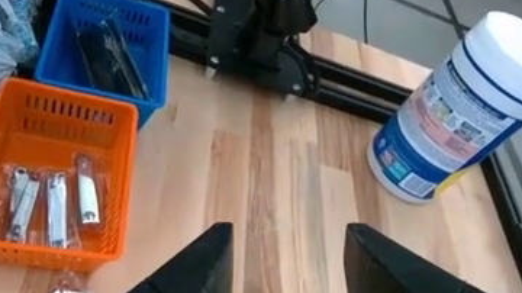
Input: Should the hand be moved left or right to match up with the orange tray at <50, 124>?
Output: Left.
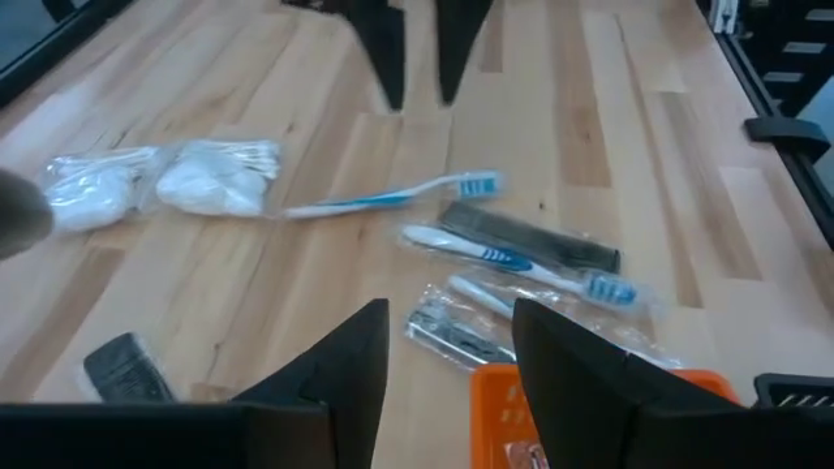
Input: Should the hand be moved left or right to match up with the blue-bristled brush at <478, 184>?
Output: Right.
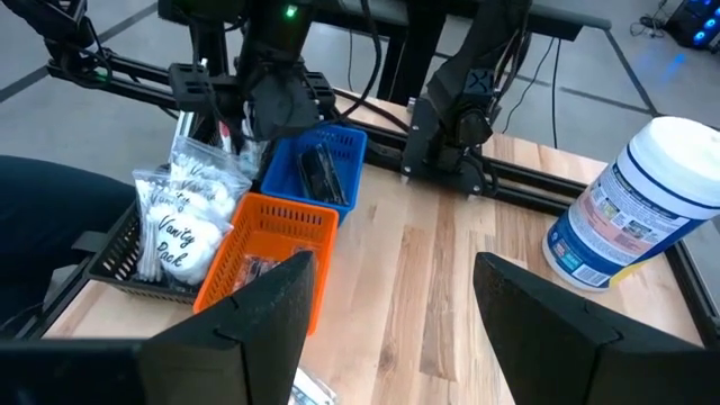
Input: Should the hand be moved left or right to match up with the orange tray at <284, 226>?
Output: Left.
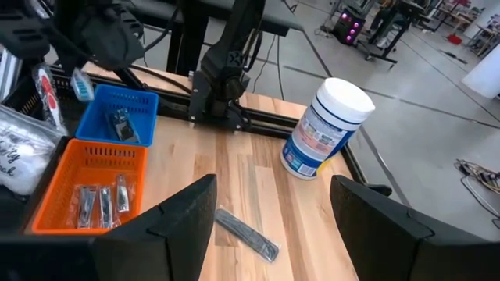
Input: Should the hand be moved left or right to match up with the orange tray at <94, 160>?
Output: Left.
